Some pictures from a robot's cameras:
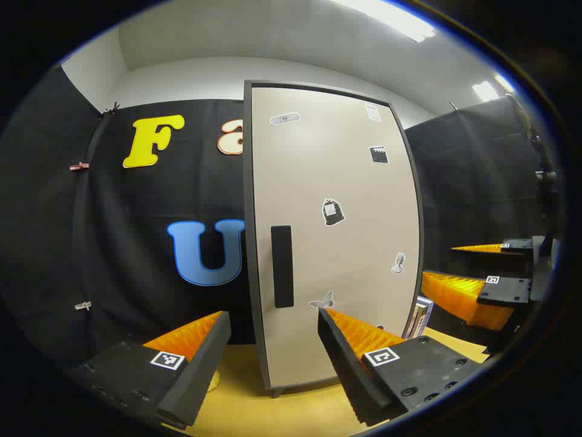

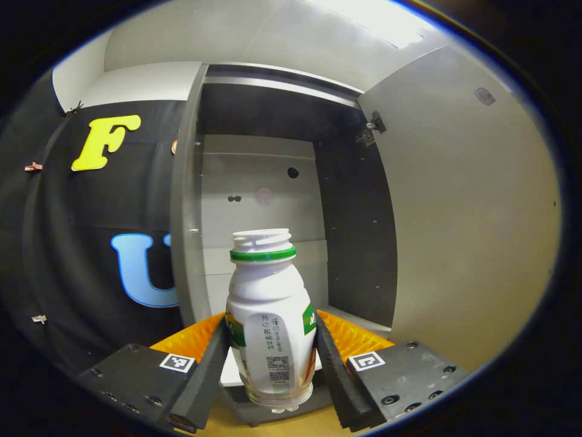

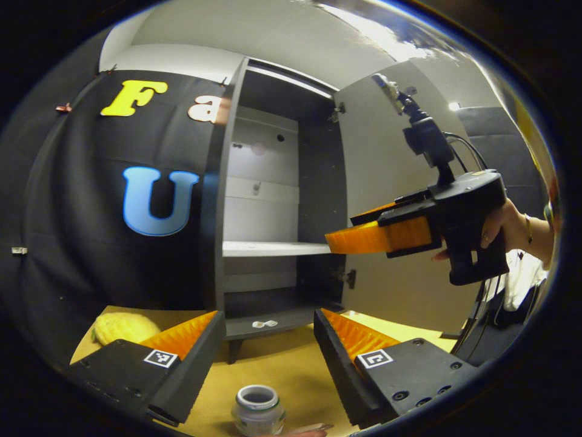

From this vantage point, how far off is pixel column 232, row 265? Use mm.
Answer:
588 millimetres
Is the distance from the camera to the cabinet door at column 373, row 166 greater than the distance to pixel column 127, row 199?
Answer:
no
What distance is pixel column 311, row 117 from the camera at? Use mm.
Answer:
701 millimetres
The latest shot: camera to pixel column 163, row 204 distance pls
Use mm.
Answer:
632 millimetres
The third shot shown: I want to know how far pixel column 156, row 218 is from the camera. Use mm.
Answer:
611 millimetres
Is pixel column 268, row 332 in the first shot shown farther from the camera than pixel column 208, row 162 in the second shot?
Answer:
no
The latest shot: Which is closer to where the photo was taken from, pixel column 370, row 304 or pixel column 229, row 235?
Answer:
pixel column 370, row 304
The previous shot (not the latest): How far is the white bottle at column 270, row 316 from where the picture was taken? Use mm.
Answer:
90 millimetres
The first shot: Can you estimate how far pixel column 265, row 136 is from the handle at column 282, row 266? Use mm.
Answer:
250 millimetres
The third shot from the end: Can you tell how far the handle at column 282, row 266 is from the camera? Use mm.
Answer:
272 millimetres
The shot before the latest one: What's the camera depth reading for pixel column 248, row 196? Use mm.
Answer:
507 millimetres
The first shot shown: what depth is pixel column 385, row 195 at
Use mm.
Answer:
342 millimetres
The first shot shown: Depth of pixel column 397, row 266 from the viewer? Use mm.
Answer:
341 millimetres
